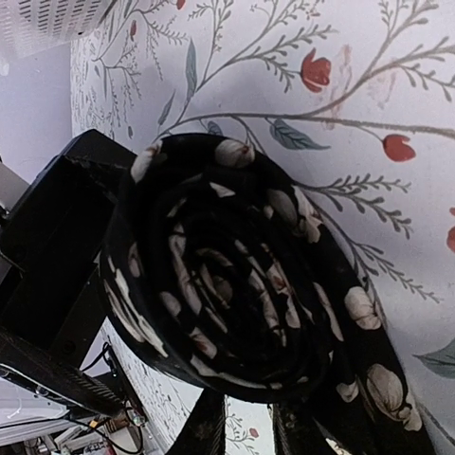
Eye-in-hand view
the white basket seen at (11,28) horizontal side vs hand: Left
the black cloth seen at (235,294) offset from fingertips: Left: 4 mm, up: 37 mm and forward: 3 mm
the white basket forward distance from tips along the gripper's pointing direction: 143 mm
